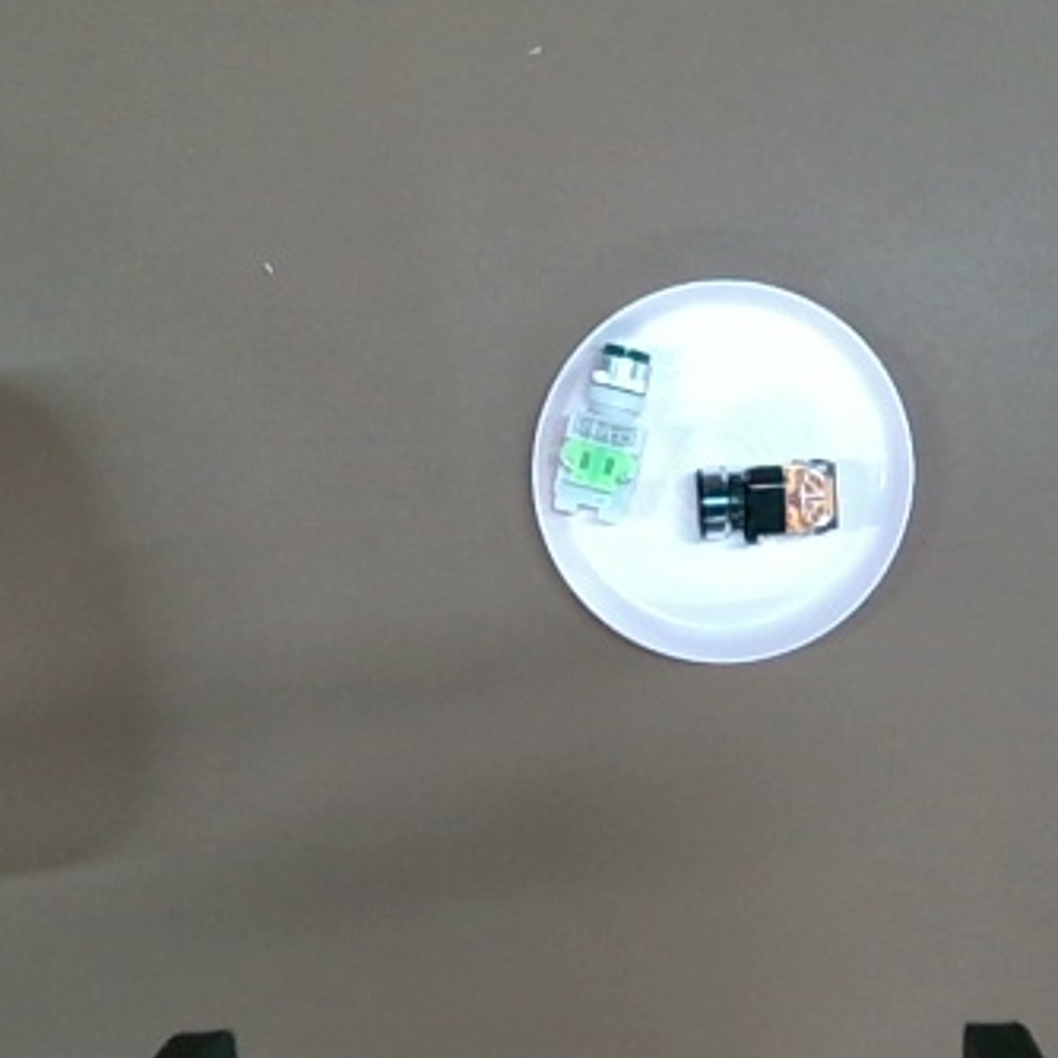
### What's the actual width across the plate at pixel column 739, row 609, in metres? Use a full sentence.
From the image, the width of the plate at pixel column 739, row 609 is estimated at 0.187 m.

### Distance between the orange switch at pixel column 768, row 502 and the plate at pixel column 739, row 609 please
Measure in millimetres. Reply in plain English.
Straight-line distance, the orange switch at pixel column 768, row 502 to the plate at pixel column 739, row 609: 60 mm.

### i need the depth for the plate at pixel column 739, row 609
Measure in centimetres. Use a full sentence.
The camera is separated from the plate at pixel column 739, row 609 by 61.9 cm.

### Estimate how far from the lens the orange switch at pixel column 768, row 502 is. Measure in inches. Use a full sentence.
Looking through the camera, the orange switch at pixel column 768, row 502 is about 23.3 in away.

